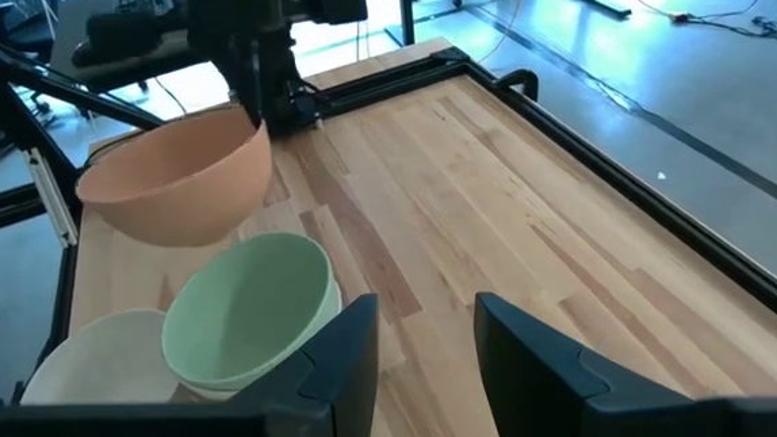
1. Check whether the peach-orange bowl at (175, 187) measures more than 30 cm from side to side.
No.
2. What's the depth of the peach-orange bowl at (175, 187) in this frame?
That's 30 cm.
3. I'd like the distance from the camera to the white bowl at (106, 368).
It's about 47 cm away.
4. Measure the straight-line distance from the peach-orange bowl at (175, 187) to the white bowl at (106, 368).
They're about 30 cm apart.
